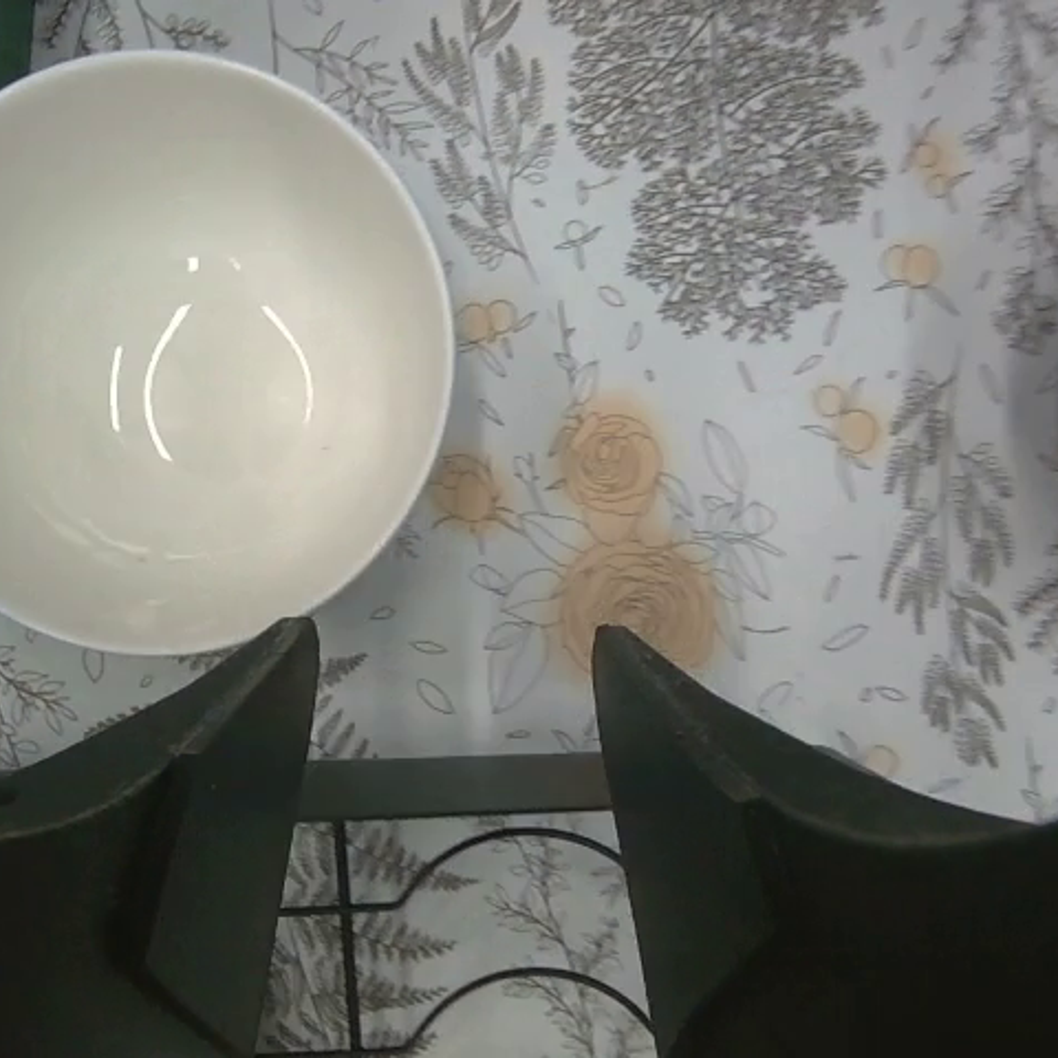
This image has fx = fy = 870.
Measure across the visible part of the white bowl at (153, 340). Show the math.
Real span ≈ 11.7 cm
Edges: (154, 54), (154, 653)
Span in the image = 653 - 54 = 599 px
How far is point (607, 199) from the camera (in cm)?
23.1
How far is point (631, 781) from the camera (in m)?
0.116
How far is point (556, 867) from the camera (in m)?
0.231
